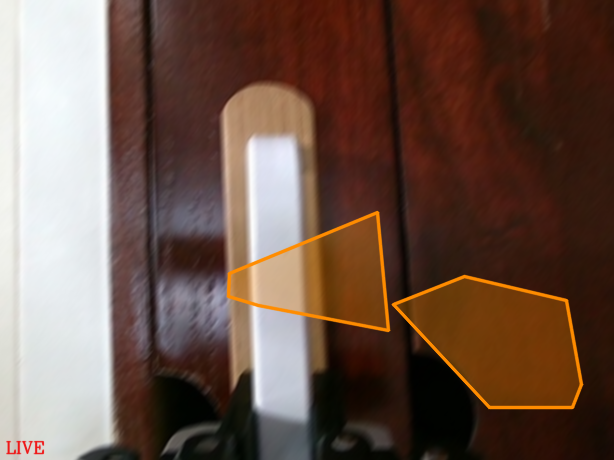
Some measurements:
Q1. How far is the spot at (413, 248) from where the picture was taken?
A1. About 17.4 centimetres.

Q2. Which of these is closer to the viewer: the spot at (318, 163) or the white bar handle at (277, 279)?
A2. The white bar handle at (277, 279).

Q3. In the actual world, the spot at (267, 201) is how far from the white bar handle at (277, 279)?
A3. About 2.1 centimetres.

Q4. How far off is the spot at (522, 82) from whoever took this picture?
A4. About 17.9 centimetres.

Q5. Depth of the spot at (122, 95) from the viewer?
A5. About 17.1 centimetres.

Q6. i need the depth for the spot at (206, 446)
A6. About 11.7 centimetres.

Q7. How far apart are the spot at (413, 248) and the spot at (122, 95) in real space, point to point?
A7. About 10.7 centimetres.

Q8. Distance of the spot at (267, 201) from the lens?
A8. About 14.5 centimetres.

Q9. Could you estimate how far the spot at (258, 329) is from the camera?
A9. About 14.3 centimetres.

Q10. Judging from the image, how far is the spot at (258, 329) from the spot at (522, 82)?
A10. About 12.2 centimetres.

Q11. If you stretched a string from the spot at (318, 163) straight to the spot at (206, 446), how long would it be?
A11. About 9.2 centimetres.

